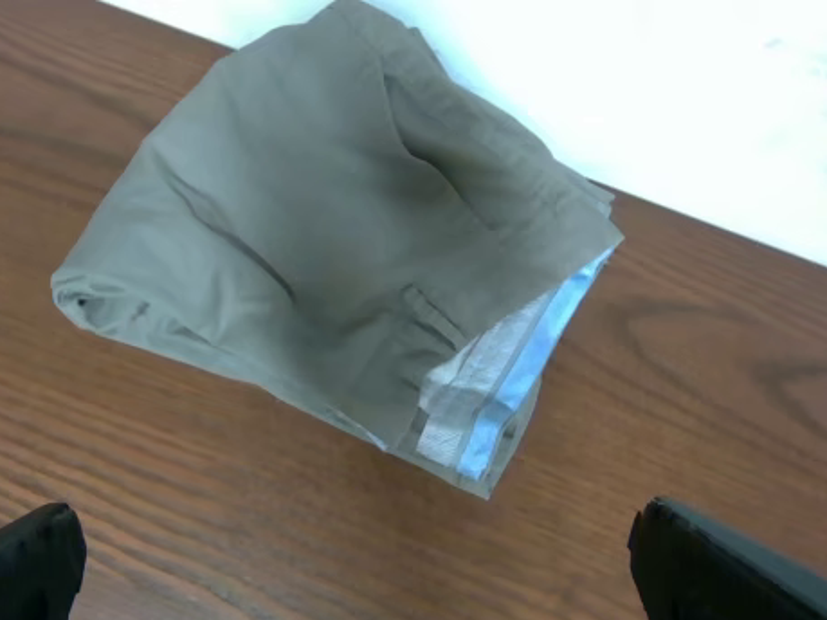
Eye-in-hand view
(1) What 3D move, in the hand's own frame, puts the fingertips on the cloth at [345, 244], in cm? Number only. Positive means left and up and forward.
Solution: (+0.8, -4.0, +26.8)
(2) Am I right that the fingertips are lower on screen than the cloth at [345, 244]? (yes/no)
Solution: Yes.
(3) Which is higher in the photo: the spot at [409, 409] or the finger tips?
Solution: The spot at [409, 409].
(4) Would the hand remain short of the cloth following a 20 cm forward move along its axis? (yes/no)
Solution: Yes.
